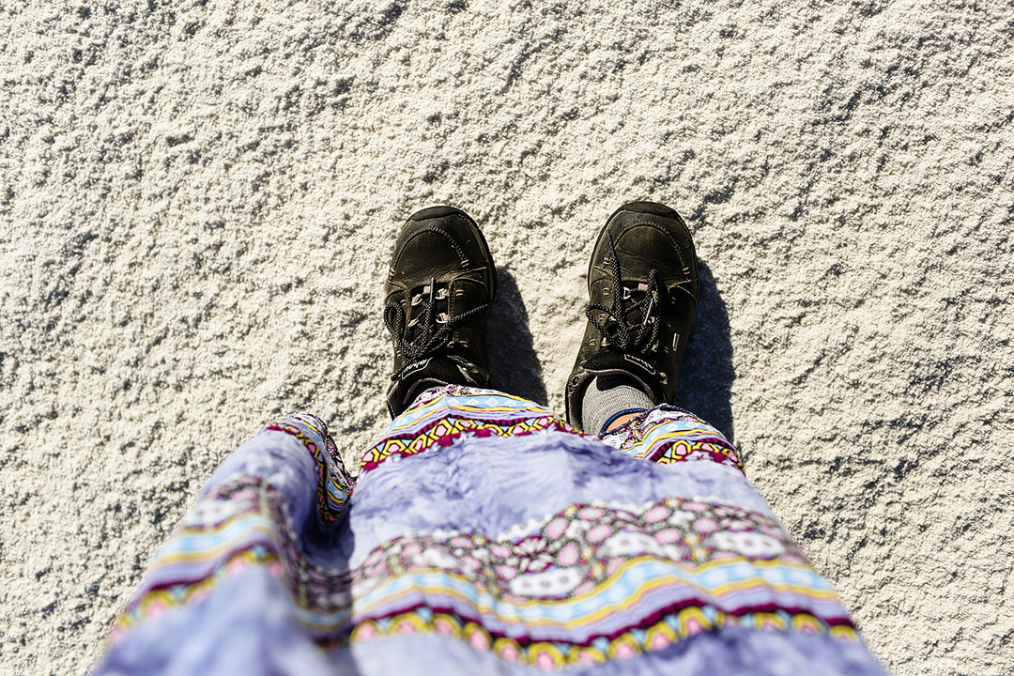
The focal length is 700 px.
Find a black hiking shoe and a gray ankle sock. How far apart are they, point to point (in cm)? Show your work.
Black hiking shoe: pixel (637, 303), depth ≈ 63.4 cm
Gray ankle sock: pixel (609, 400), depth ≈ 62.0 cm
Gap across the image ≈ 9.1 cm
Depth gap = 63.4 - 62.0 = 1.4 cm
Distance = sqrt(gap across the image^2 + depth gap^2) = sqrt(9.1^2 + 1.4^2) = 9.2 cm
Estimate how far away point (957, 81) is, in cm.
63.5
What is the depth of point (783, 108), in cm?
63.8
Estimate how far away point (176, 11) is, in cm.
67.4
